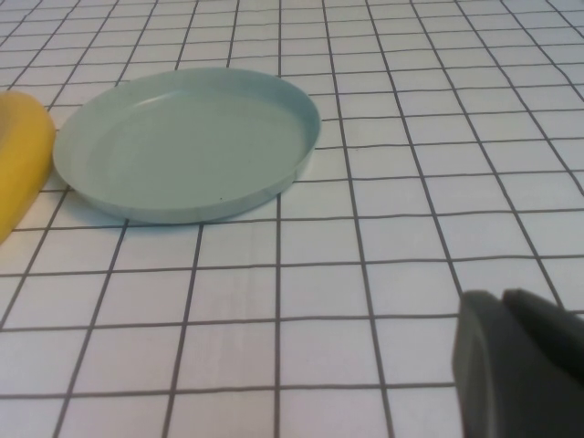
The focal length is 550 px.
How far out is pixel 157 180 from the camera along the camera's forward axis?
0.400m

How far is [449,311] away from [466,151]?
0.160m

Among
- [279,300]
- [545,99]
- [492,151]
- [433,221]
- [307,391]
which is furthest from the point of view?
[545,99]

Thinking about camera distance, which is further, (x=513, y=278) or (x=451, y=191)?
(x=451, y=191)

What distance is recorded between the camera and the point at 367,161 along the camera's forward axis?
0.410 meters

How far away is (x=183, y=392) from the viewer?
26.7 centimetres

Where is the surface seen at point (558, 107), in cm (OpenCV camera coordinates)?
(21.9, -10.1, 45.6)

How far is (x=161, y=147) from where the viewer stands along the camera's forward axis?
1.420ft

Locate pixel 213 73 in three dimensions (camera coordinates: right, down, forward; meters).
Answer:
(-0.068, -0.140, 0.492)

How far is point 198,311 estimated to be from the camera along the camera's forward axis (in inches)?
12.05

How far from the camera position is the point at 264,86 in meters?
0.478

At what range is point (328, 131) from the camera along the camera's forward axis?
1.458ft

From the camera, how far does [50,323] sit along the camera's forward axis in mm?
305

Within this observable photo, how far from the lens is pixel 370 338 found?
0.286 m

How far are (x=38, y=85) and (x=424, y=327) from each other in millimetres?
434

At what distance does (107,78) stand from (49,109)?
69mm

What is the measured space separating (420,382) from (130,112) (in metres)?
0.332

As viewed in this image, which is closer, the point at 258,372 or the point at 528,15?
the point at 258,372

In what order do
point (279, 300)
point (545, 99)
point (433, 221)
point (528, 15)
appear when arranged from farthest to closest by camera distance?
1. point (528, 15)
2. point (545, 99)
3. point (433, 221)
4. point (279, 300)

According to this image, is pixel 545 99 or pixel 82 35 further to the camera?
pixel 82 35

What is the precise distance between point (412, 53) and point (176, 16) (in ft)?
0.937

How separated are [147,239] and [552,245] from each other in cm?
24.9

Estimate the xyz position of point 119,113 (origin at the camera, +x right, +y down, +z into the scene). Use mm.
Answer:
(-142, -98, 466)
